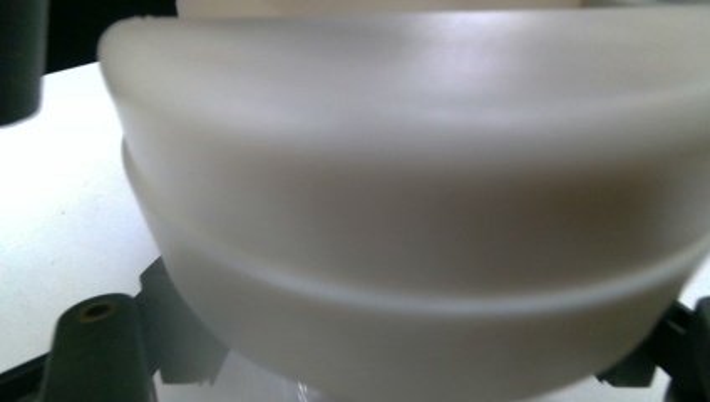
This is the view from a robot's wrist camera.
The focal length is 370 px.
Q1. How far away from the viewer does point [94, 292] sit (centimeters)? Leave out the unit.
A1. 15.4

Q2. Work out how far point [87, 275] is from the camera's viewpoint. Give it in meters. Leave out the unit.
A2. 0.160

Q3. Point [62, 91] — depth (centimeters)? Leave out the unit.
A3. 31.8

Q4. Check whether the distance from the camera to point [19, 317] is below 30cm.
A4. Yep.

